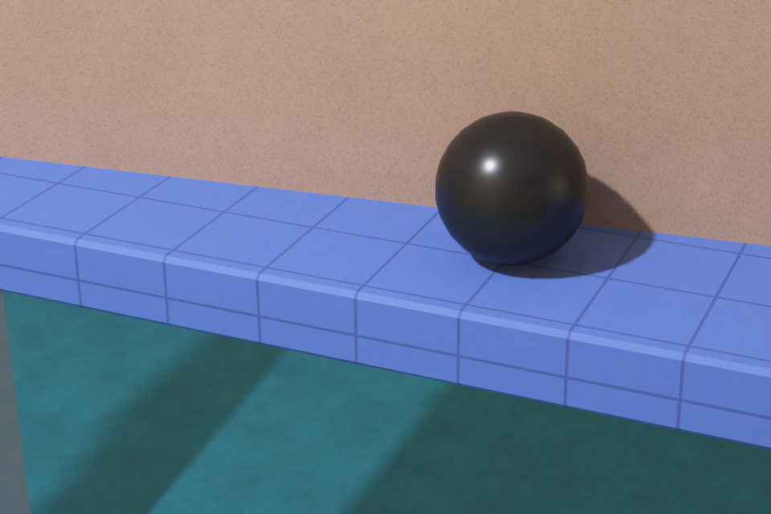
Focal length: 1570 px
Camera-to-ball at x=511, y=188 range? -> 55.0 centimetres
Measure the surface at x=60, y=488 to the ball at x=511, y=188, straight line. -> 132.2 centimetres
How far from the camera would you say the surface at x=210, y=442 is? -> 186.1 centimetres
